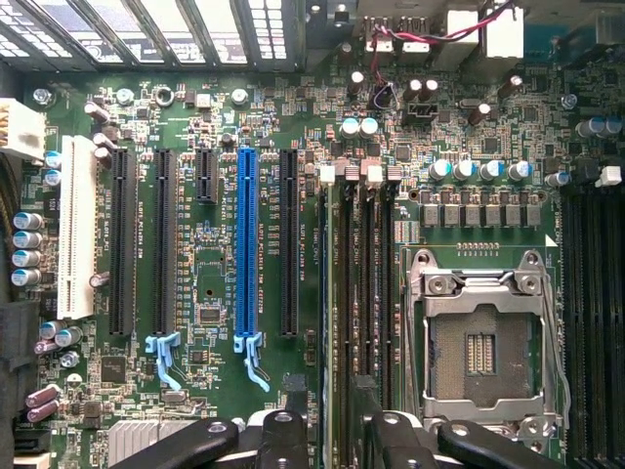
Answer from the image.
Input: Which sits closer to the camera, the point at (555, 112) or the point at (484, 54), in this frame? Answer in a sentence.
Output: The point at (484, 54) is the nearer one.
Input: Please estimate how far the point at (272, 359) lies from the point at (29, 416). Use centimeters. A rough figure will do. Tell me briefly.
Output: approx 12 cm
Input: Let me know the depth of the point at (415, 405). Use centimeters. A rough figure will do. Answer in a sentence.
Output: That's 19 cm.
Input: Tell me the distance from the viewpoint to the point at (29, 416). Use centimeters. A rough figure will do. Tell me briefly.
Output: 18 cm or so.
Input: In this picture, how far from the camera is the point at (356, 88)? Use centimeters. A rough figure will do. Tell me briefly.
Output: Close to 19 cm.
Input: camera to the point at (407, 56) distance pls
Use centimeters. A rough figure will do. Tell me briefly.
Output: Looks like 19 cm.
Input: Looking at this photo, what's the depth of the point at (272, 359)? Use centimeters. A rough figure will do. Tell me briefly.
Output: 19 cm from the camera.
